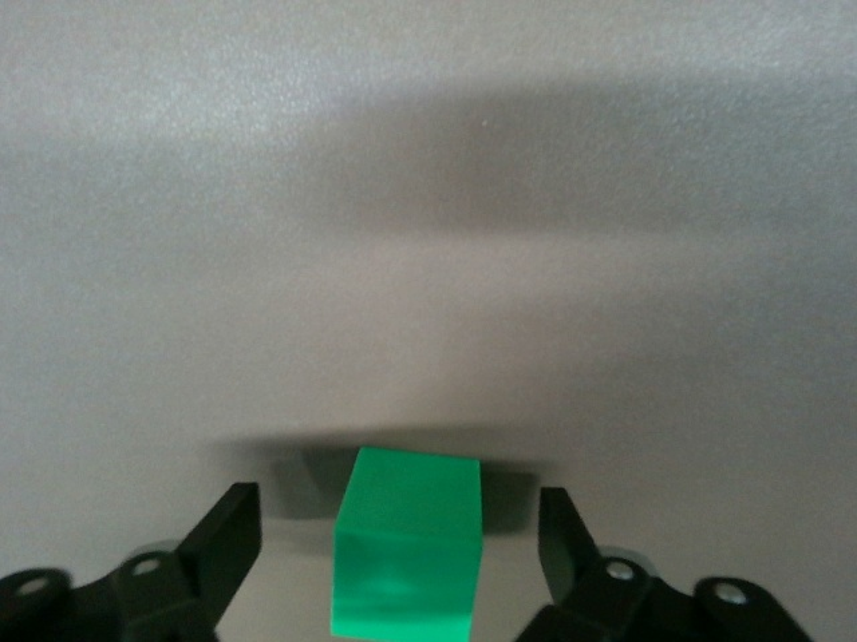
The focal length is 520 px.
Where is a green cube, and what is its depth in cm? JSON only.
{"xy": [409, 522], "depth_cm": 12.4}
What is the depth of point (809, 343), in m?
0.133
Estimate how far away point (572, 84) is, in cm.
11.6
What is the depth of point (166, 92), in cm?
12.1
